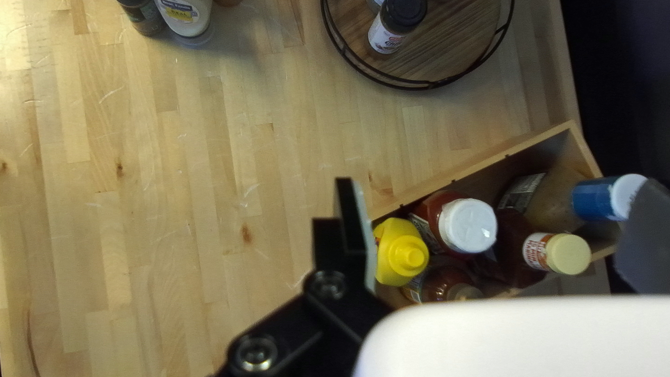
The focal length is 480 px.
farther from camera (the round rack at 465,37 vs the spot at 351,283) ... the round rack at 465,37
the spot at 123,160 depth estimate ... 57cm
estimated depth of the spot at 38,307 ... 54cm
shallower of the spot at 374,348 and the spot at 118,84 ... the spot at 374,348
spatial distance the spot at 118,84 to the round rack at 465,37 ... 44cm
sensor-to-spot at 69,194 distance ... 56cm
